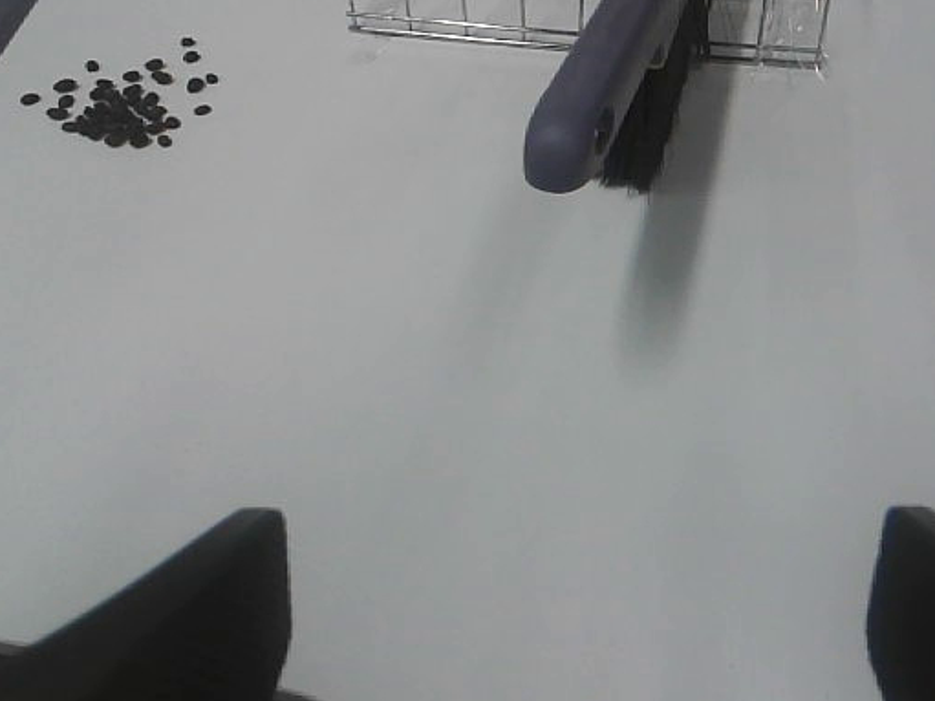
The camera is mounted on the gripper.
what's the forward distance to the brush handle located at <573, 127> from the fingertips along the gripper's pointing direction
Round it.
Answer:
The approach-axis offset between the TCP and the brush handle located at <573, 127> is 0.23 meters.
